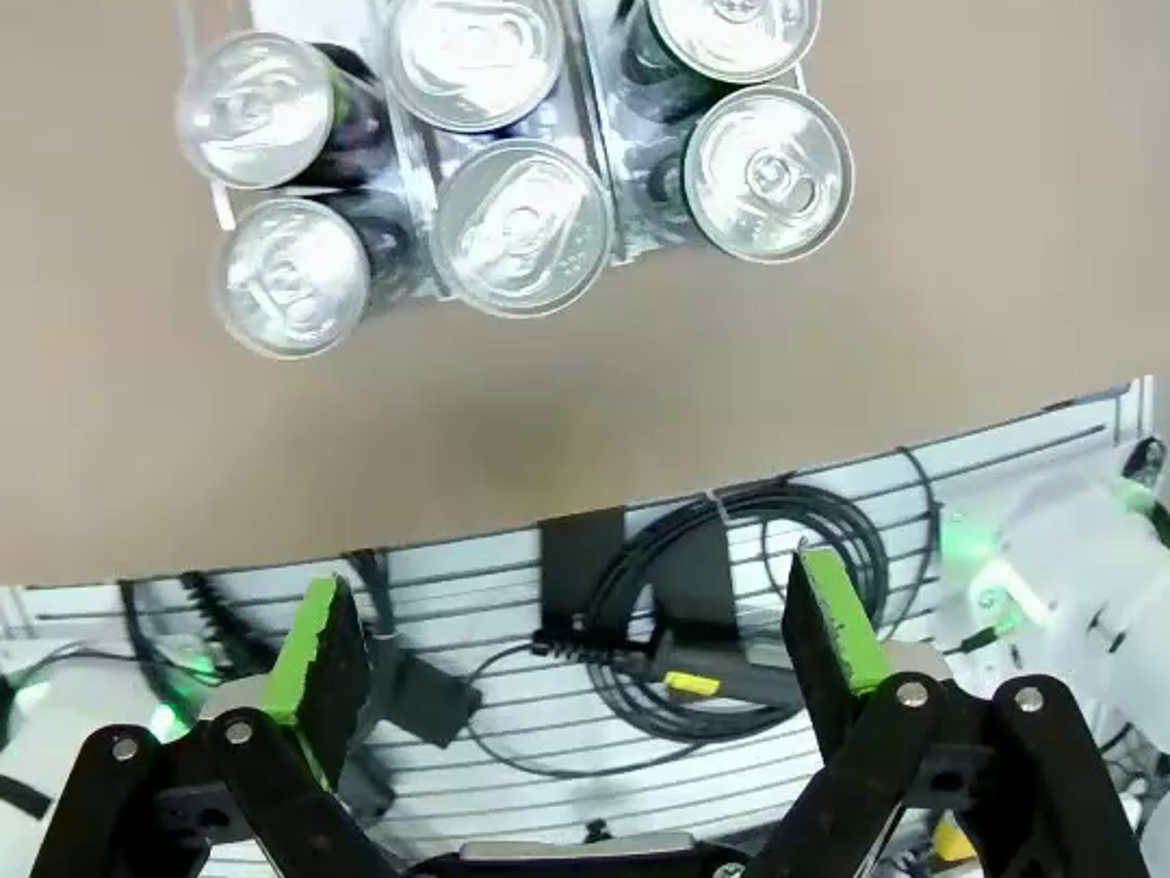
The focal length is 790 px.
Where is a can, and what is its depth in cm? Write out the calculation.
Position in the image: (523, 237)
Edges: (503, 314), (544, 143)
Apparent size = √((544 − 503)² + (314 − 143)²) = 176 px
Real size ≈ 5.0 cm
Distance = focal length × real size ÷ apparent size = 790 × 5.0 ÷ 176 = 22.4 cm
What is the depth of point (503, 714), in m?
0.583
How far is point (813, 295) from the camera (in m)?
0.364
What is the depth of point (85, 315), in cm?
37.5
